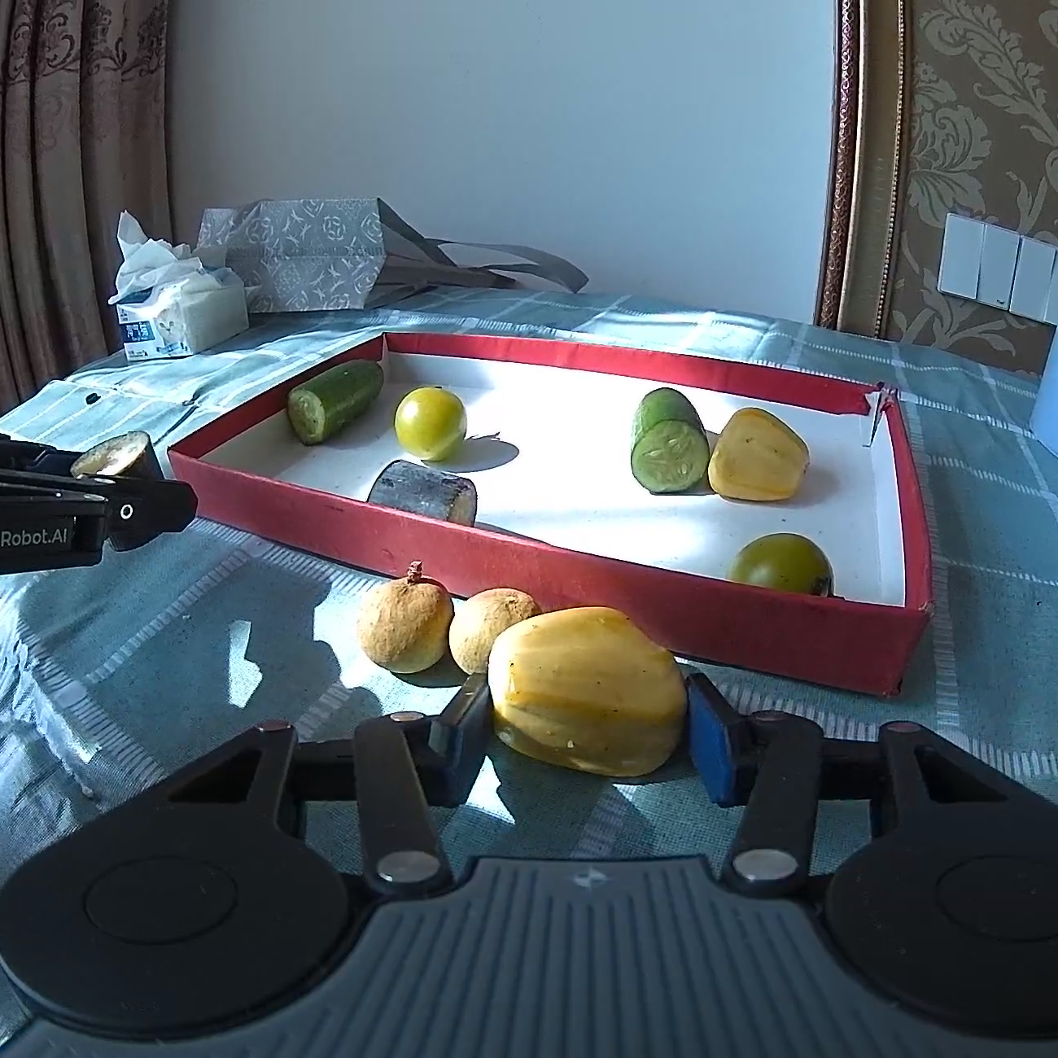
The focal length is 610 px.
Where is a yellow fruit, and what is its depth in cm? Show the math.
Location: (584, 688)
Endpoints: (491, 692), (685, 692)
Apparent size = 685 - 491 = 194 px
Actual size ≈ 4.2 cm
Depth = focal length × actual size / apparent size = 610 × 4.2 / 194 = 13.2 cm
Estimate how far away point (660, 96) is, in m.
0.58
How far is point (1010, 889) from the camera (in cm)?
4.4
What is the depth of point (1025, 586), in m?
0.21
